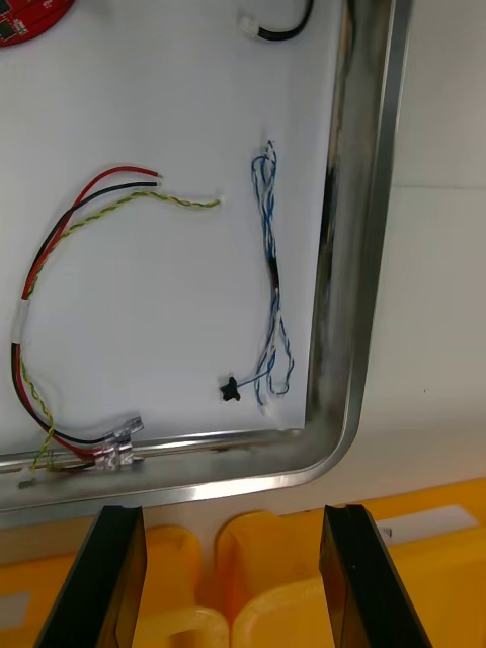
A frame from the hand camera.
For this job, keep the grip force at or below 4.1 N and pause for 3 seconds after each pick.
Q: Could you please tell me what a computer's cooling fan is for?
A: It moves air to carry heat away from the computer's parts.
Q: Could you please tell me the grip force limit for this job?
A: 4.1 N
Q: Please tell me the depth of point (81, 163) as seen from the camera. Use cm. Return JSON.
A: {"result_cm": 19.0}
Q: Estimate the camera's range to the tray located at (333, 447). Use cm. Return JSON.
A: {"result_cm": 24.1}
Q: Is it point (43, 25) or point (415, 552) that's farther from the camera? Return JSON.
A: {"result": "point (415, 552)"}
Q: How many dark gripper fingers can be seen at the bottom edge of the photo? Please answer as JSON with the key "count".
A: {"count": 2}
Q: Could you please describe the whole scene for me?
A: A shiny metal tray with a white lining holds several wires and cables, including a red, black and yellow-green set and a twisted blue and white bundle. Part of a round red circuit board shows in the top left corner. Orange-yellow bins sit beyond the edge of the tray, behind two dark gripper fingers.
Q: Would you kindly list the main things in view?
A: Metal tray, wires, red circuit board, plastic bins, gripper fingers
